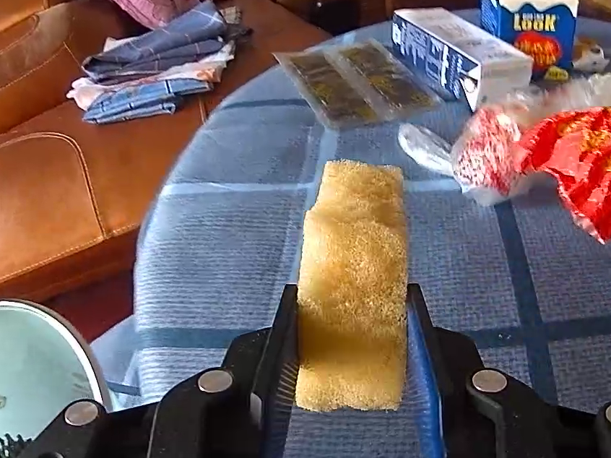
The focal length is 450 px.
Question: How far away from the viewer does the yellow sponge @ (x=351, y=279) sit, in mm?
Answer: 114

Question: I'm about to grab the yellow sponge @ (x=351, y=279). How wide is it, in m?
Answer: 0.028

